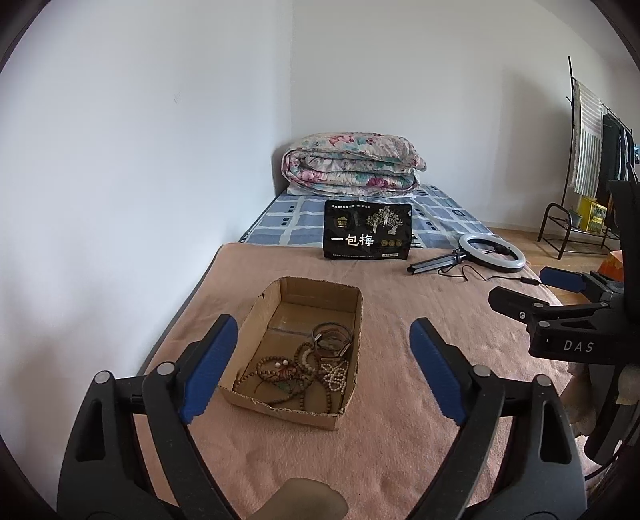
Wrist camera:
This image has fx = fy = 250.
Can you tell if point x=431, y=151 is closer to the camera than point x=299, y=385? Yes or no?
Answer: no
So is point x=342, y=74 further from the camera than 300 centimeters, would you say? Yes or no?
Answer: no
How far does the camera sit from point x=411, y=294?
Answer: approximately 52.5 centimeters
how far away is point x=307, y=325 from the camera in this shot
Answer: approximately 43.7 centimeters
